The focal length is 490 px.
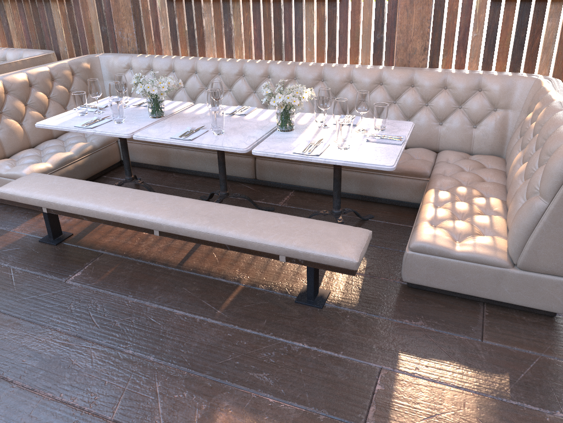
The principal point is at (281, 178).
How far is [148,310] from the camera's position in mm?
2507

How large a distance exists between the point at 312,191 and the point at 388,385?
188 cm

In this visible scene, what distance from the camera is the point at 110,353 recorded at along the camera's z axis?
2.24m

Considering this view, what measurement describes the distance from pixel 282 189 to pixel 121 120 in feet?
4.29

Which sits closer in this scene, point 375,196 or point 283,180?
point 375,196

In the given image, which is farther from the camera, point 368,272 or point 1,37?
point 1,37

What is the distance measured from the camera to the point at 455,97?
11.7 feet

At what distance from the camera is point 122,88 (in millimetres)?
3518

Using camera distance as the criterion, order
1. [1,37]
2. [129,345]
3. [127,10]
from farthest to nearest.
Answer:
[1,37], [127,10], [129,345]

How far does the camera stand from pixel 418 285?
259 centimetres

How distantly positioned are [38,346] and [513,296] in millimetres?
2288

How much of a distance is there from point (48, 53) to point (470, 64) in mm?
3978

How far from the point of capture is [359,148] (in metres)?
2.69

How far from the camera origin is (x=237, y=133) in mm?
2993

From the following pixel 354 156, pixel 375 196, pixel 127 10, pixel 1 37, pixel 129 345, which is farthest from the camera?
pixel 1 37

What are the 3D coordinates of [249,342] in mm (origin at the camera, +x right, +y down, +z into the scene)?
(-148, 767, 2276)

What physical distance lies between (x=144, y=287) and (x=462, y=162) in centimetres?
225

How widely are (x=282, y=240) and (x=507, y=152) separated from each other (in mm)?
1914

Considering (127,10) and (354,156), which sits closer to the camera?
(354,156)

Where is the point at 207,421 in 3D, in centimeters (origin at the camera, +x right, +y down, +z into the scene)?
(-29, 94, 189)

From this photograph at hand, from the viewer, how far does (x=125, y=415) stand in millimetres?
1927

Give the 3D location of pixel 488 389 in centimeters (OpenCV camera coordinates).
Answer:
(85, 86, 199)

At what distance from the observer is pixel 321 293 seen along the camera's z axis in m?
2.58
